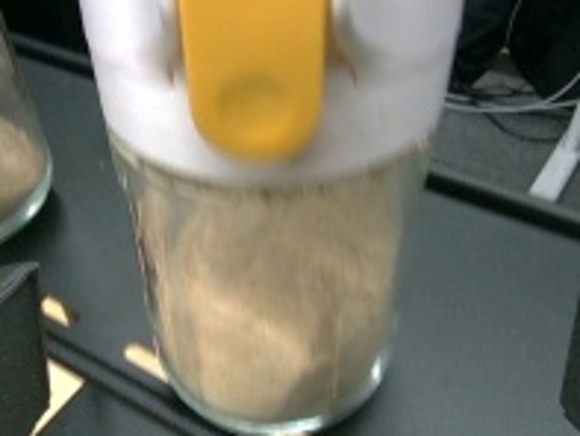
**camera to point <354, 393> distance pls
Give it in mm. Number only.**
142

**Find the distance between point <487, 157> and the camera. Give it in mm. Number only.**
1792

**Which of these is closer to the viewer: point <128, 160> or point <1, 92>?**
point <128, 160>

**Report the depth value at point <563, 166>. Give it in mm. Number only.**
1679

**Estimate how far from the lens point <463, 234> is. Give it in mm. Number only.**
201

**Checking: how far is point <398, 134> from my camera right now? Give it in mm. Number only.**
102

